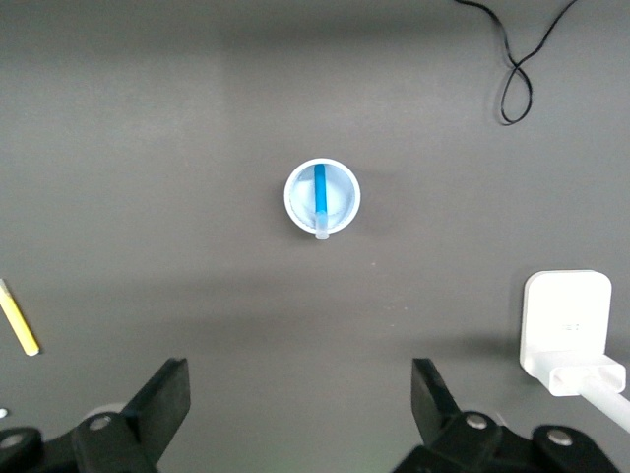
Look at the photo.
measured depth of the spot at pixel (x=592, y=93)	51.5 cm.
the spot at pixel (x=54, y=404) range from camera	64.1 cm.
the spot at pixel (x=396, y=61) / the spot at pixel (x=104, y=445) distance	53.7 cm.
